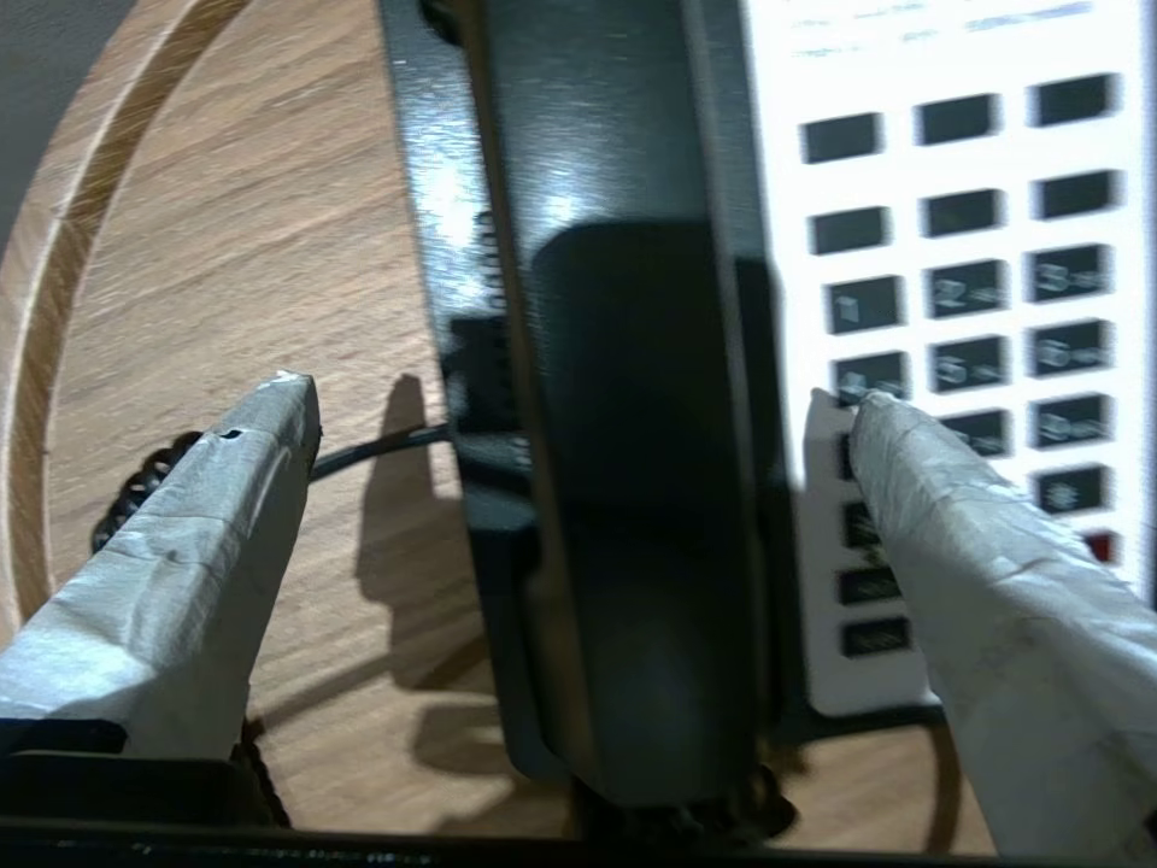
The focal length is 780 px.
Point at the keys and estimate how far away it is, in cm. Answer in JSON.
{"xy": [957, 289], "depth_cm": 15.1}
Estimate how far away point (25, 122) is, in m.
0.407
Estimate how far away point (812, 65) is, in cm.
14.4
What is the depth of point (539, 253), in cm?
12.6
